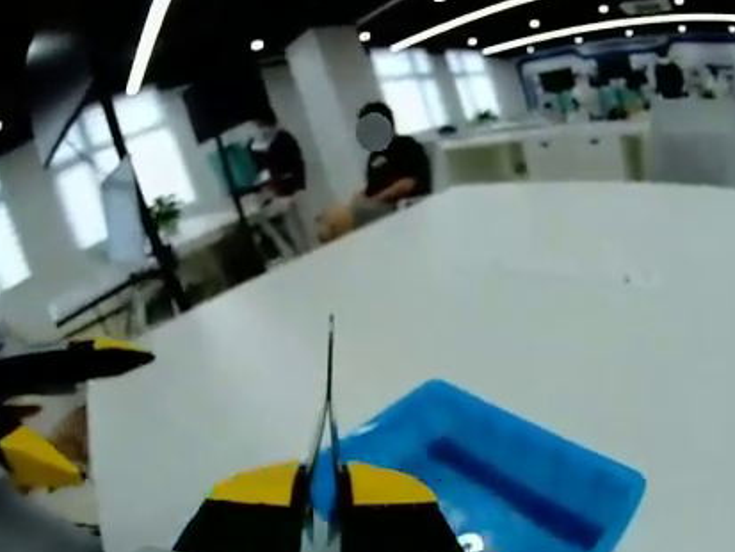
Out of the surface at 321,202 and the surface at 218,321, which is closer in?
surface at 218,321

Distance between the surface at 490,61 and the surface at 162,438 please
Give it in metres. Just the number.
6.96

Which is closer to where the photo was taken from, the surface at 602,70 or the surface at 422,508?
surface at 422,508

Checking: how far is the surface at 162,438 from my camera right now (metres)? Just the number.
0.33

Which is the far one, the surface at 490,61 or the surface at 153,75?
surface at 490,61

How far would I have to move to get from the surface at 218,321 to the surface at 422,508 in a straight line (metres)? Just the number.
0.62

